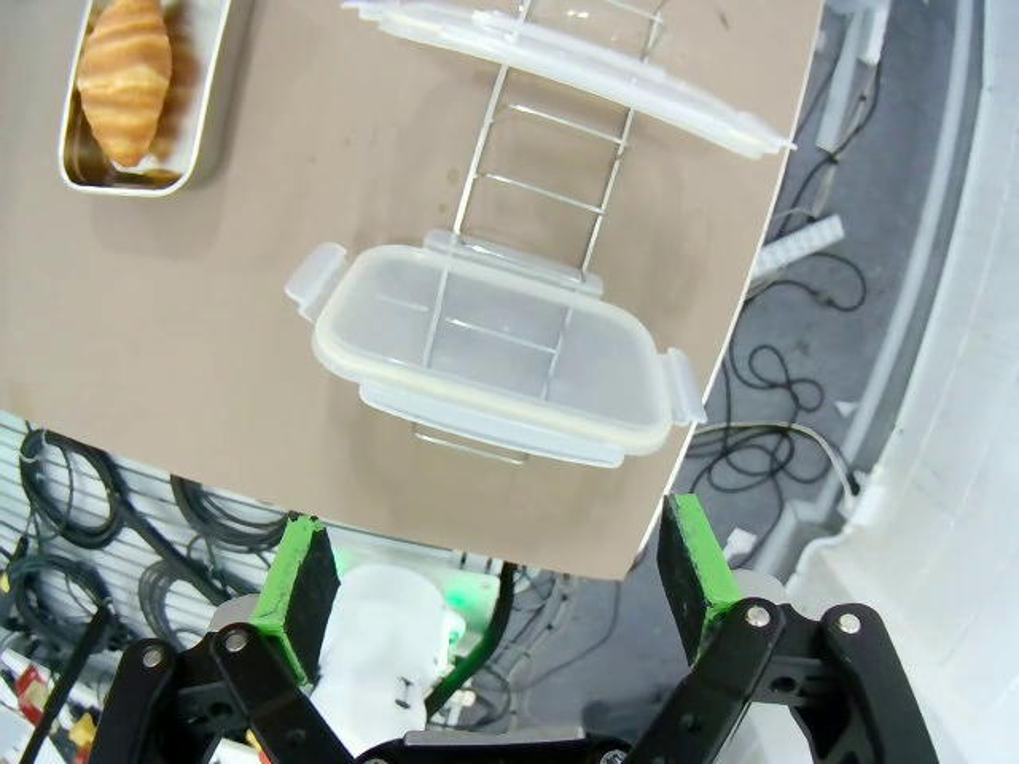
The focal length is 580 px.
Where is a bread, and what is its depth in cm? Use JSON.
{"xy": [124, 67], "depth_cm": 28.1}
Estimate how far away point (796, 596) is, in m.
1.44
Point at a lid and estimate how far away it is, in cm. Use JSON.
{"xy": [486, 354], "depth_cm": 28.4}
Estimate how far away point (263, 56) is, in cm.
33.4
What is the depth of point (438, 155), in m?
0.36
